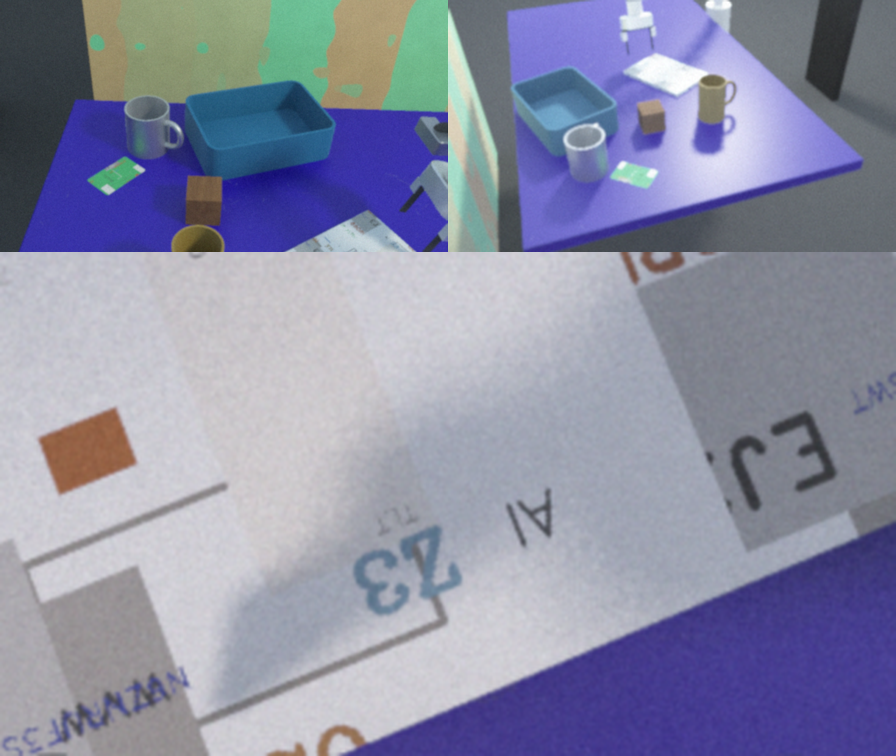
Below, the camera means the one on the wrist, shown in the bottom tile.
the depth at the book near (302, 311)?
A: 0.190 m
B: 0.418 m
A
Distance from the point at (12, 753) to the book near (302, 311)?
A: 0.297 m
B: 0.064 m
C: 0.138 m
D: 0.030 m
B
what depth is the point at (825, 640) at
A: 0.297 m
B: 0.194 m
B
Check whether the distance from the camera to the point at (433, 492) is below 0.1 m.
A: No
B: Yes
A
